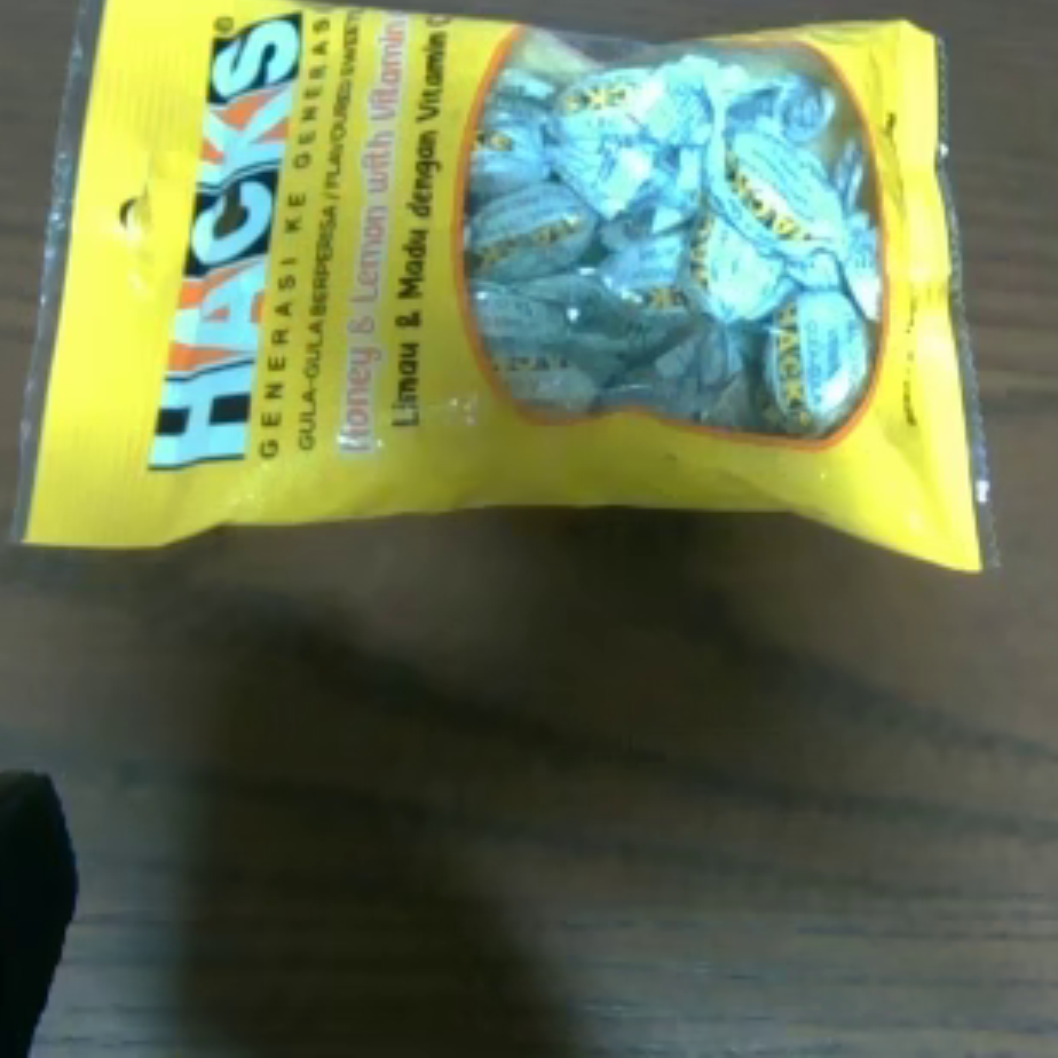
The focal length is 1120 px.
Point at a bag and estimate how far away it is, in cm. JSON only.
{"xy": [479, 262], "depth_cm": 18.6}
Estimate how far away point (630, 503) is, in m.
0.194
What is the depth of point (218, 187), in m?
0.202
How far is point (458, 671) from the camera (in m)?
0.197
